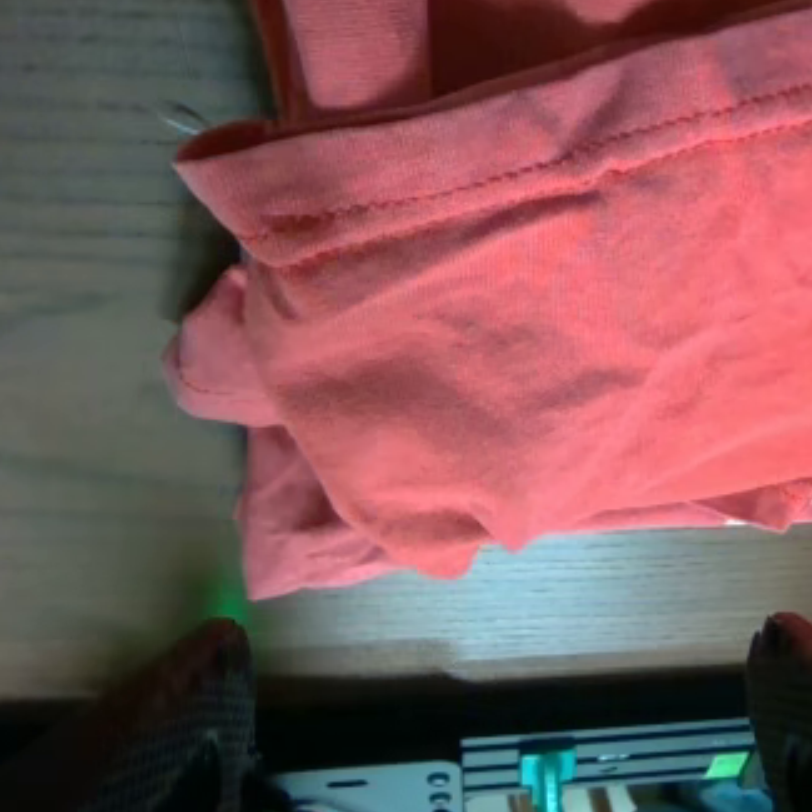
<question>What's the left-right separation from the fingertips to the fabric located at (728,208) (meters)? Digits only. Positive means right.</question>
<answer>0.042</answer>
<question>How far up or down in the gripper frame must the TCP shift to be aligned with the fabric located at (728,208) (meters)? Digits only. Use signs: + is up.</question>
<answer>0.033</answer>
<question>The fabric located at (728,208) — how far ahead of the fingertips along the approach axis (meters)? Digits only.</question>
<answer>0.076</answer>
